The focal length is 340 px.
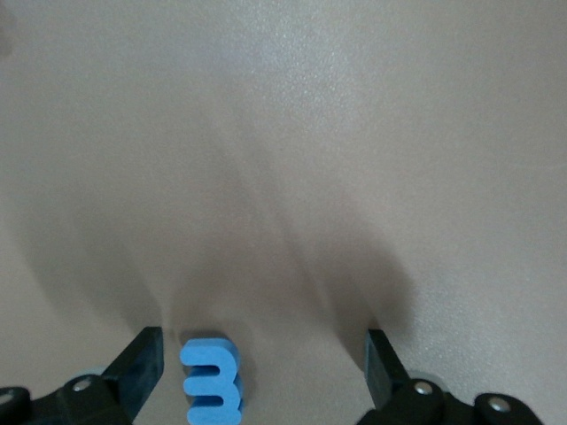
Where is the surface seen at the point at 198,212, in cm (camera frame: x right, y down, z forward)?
(-3.7, -0.1, 14.6)

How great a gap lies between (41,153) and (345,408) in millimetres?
174

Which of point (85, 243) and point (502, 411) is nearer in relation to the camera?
point (502, 411)

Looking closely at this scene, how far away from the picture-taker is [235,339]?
0.150 m

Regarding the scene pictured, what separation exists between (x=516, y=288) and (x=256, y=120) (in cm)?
12.5

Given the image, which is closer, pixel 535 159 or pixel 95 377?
pixel 95 377

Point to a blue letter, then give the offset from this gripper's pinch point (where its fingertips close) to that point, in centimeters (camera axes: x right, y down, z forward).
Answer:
(212,387), offset (-2.1, 1.1, -1.8)

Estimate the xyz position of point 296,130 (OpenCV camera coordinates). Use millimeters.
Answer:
(4, -35, 139)

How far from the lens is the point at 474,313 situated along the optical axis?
0.140m

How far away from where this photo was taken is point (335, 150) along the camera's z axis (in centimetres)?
13.8

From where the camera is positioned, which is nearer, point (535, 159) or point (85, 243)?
point (535, 159)

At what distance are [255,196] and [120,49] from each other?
0.273 feet

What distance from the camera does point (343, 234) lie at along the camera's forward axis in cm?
14.1

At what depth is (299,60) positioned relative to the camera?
0.136 metres

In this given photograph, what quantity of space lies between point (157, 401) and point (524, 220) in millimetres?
176

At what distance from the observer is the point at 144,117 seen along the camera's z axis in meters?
0.144

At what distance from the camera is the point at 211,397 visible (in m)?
0.153

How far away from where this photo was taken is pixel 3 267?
157 millimetres
